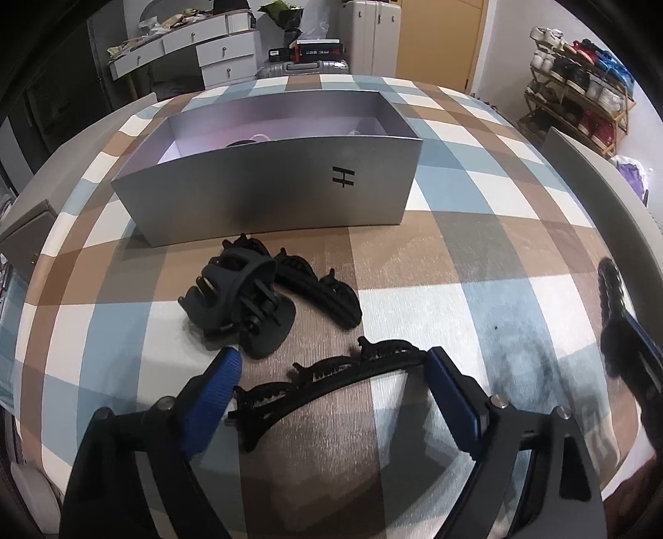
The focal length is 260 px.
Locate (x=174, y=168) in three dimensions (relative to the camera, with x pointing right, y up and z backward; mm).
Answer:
(-84, 61, -106)

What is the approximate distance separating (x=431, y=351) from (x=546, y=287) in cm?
12.5

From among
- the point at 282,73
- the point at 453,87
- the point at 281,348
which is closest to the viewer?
the point at 281,348

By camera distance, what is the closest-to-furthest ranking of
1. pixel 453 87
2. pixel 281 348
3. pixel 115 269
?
pixel 281 348 → pixel 115 269 → pixel 453 87

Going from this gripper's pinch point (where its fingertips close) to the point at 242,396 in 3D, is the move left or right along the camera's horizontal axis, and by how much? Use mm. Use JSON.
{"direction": "left", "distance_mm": 40}

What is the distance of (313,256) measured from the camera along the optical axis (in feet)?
0.493

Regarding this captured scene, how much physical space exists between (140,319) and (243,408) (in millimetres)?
91

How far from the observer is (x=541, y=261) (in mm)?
154

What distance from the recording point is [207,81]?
103.5cm

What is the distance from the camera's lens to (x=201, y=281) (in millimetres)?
105

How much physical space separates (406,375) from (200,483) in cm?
11.6

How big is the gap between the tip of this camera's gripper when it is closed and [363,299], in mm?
31

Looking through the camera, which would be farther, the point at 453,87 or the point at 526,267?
the point at 453,87

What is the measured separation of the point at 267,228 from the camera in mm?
156

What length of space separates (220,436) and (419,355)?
0.335 feet

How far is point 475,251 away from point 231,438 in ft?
0.603

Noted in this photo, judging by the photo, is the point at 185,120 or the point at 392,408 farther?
the point at 185,120

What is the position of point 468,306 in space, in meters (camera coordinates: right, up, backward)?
(0.079, -0.013, -0.134)

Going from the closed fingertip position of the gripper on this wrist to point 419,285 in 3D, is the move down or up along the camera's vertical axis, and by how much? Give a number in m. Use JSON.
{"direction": "up", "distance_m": 0.034}

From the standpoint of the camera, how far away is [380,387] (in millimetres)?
111

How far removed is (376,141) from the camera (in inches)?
4.37

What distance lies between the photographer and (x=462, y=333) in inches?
4.94

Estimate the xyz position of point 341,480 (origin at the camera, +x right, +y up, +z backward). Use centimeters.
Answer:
(0.4, -8.7, -8.8)

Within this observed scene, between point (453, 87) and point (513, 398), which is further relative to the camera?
point (453, 87)

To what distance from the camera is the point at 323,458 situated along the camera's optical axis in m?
0.094

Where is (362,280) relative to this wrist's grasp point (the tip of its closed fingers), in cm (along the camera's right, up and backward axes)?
(1.7, 3.6, -1.2)

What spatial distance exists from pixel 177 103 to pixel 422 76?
2097mm
